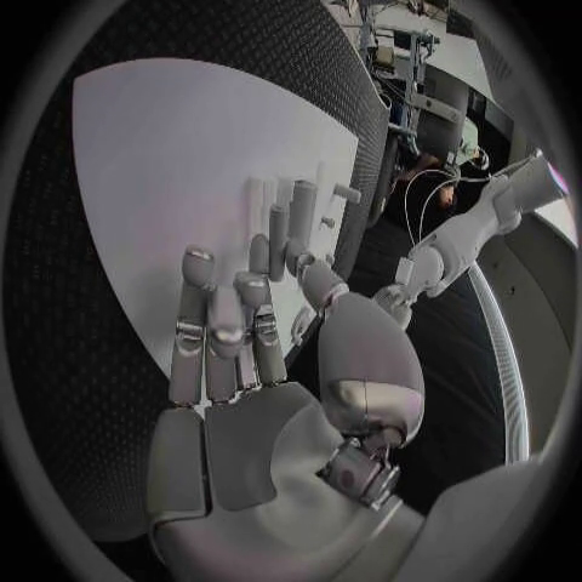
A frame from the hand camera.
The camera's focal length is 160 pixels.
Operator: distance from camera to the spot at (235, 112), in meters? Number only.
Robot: 0.083
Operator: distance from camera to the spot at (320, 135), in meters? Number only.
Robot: 0.163
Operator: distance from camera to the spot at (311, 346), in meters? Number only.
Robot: 0.554
